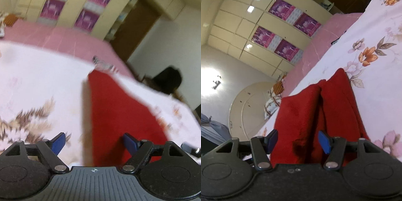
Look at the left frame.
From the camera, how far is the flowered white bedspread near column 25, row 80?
I'd estimate 8.6 inches.
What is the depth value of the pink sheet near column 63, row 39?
43.2 inches from the camera.
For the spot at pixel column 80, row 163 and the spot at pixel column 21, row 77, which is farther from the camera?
The spot at pixel column 21, row 77 is more distant.
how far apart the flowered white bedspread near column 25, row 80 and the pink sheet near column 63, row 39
Just about 43.6 inches.
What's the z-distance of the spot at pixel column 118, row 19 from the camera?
Roughly 90.0 inches.
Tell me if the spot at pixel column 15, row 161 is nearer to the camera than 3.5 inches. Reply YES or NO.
YES
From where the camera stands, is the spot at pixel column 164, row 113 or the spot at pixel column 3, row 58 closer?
Closer: the spot at pixel column 3, row 58
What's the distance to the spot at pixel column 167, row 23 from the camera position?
Around 87.0 inches.
